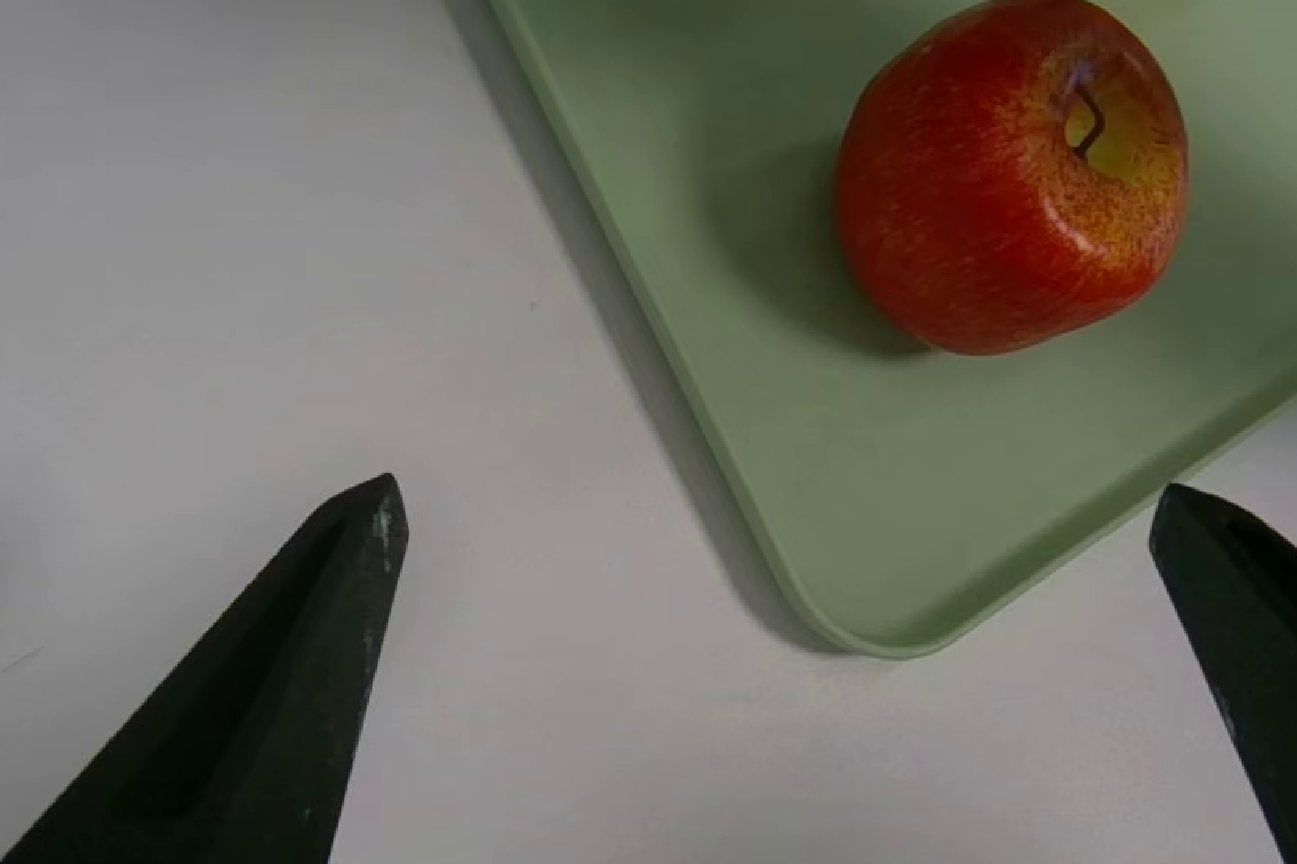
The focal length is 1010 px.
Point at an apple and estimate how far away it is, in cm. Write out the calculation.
Position in the image: (1008, 174)
Edges: (840, 237), (1180, 111)
Apparent size = √((1180 − 840)² + (237 − 111)²) = 363 px
Physical size ≈ 8.0 cm
Distance = focal length × physical size / apparent size = 1010 × 8.0 / 363 = 22.3 cm
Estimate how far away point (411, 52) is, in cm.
23.0
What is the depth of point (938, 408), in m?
0.274
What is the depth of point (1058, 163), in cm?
20.9
